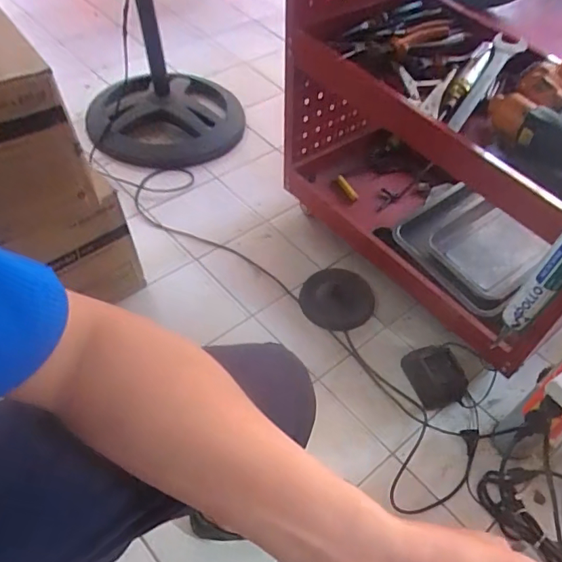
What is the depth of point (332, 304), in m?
1.018
